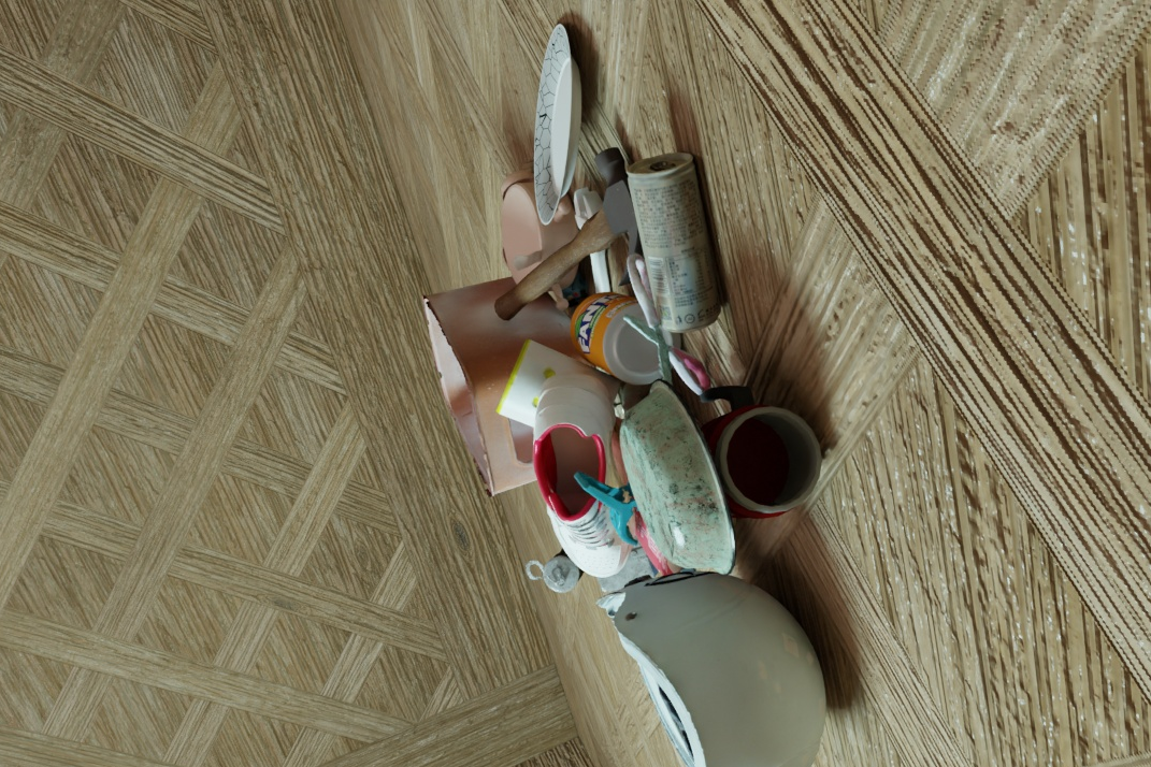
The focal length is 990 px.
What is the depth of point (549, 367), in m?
0.973
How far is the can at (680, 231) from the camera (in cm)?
78.8
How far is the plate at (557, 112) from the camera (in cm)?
96.6
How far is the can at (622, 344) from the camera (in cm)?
98.6
